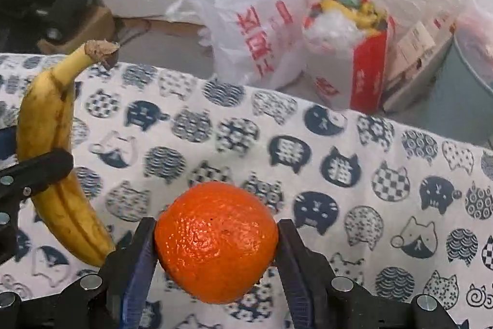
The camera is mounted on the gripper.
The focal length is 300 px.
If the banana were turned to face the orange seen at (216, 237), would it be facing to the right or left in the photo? right
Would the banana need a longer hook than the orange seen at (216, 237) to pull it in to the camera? yes
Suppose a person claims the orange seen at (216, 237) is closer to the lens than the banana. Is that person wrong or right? right
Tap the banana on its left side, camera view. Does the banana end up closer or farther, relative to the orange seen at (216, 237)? closer
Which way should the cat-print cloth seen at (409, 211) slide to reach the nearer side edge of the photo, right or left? right
